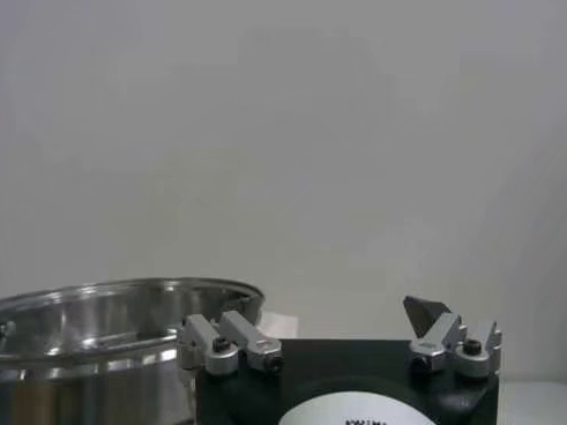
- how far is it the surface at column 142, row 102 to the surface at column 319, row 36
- About 31.6 centimetres
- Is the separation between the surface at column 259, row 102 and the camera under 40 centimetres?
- No
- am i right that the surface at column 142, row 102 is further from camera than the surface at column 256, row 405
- Yes
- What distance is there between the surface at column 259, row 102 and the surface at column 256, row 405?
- About 56.8 centimetres
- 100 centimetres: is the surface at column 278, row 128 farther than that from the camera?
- No
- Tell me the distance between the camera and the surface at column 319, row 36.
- About 61.8 centimetres
